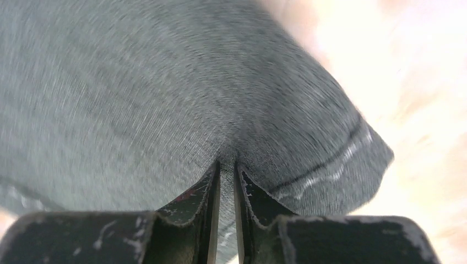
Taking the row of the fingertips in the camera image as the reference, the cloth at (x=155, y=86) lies above it.
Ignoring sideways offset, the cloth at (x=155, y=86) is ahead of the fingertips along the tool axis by 3 centimetres.
